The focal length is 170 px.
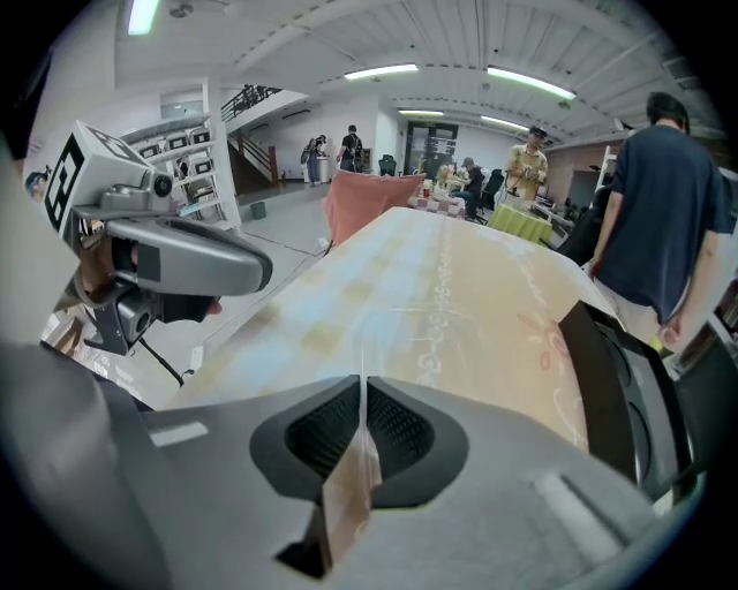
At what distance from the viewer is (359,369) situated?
126 millimetres

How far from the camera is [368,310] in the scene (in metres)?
0.173

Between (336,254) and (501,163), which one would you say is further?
(501,163)

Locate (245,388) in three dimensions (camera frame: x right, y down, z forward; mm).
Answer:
(-90, 73, 105)

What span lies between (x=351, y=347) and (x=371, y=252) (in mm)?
164

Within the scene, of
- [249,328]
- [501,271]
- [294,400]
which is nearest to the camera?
[294,400]

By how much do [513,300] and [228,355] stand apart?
32.8 centimetres

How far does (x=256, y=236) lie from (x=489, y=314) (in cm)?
293.9

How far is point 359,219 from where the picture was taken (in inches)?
43.94

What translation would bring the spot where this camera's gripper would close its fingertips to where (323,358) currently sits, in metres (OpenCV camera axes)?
(-0.027, 0.001, 0.025)

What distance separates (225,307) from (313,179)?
16.293 ft

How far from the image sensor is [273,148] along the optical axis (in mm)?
4057

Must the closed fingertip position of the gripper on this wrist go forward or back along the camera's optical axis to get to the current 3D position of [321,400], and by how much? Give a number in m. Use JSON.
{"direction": "back", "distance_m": 0.033}

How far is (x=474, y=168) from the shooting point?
2.609 meters

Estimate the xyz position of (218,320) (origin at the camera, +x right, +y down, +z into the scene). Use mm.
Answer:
(-1138, 232, 1104)

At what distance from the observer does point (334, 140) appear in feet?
12.613

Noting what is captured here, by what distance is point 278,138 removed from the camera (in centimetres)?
383.7

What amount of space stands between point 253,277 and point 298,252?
205.2cm

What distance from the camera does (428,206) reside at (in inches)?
52.86

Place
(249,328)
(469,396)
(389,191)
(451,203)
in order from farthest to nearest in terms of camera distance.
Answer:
(451,203) > (389,191) > (249,328) > (469,396)

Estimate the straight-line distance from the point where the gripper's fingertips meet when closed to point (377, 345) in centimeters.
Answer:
4.1

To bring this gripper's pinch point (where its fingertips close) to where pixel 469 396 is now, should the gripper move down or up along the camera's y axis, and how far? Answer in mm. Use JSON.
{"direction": "down", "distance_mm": 27}

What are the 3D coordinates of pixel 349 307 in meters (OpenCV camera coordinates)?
(-0.016, 0.016, 0.176)

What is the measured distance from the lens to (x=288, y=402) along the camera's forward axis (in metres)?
0.066

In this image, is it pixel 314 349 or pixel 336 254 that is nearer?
pixel 314 349

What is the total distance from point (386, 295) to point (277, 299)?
12.1 cm
